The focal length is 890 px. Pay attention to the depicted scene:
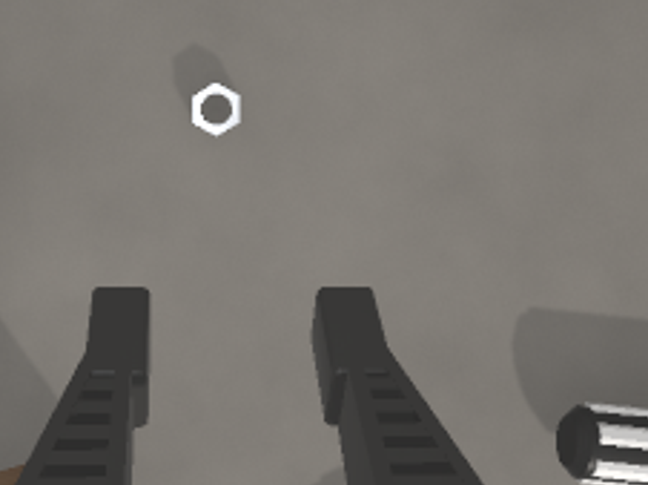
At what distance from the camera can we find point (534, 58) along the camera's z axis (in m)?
0.261

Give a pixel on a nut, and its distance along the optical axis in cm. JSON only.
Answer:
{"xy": [216, 127], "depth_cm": 24.8}

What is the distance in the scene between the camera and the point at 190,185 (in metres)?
0.257

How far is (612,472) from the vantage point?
26.2cm

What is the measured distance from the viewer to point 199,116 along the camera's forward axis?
0.809 feet

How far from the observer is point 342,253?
0.265m

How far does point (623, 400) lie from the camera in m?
0.283
